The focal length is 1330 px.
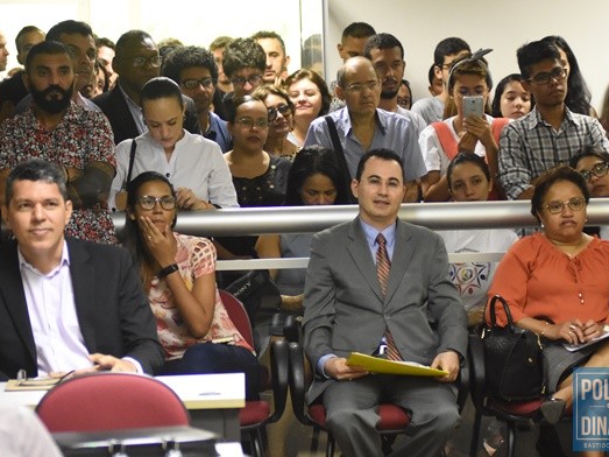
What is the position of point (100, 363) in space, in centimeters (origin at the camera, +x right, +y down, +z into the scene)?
(-71, 47, 460)

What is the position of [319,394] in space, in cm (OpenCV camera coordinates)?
(6, 64, 513)

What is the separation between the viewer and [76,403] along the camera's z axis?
3726 mm

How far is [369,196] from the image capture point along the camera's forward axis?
5400 mm

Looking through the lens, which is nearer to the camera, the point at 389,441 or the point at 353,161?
the point at 389,441

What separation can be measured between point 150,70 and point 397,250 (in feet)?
6.17

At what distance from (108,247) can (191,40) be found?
16.3 feet

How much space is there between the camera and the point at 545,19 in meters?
9.66

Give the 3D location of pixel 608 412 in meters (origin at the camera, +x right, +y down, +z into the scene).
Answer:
(1.16, 0.70, 5.09)

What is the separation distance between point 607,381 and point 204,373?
1568 millimetres

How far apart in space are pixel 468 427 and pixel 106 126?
82.5 inches

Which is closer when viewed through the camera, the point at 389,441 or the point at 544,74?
the point at 389,441

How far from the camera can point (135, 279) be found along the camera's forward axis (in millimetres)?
4916

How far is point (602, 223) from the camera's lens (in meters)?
5.77

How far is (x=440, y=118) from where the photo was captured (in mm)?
7910

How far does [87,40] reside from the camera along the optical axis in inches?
269

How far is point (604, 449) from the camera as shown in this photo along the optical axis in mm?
5028

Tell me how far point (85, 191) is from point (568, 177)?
1993mm

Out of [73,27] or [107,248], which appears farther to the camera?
[73,27]

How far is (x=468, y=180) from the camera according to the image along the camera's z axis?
6.15m

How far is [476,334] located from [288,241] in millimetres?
1044
